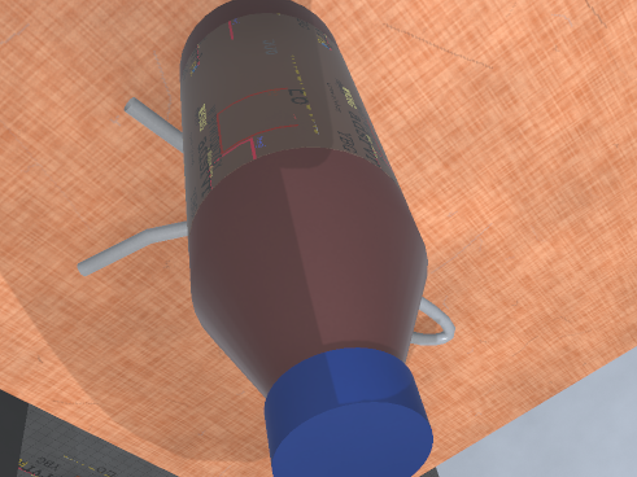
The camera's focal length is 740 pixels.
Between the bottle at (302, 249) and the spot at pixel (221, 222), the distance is 21 millimeters.
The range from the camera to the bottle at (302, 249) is 147 millimeters.
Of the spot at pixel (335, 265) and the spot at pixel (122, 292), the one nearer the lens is the spot at pixel (335, 265).
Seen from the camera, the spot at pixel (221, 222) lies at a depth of 157 millimeters.
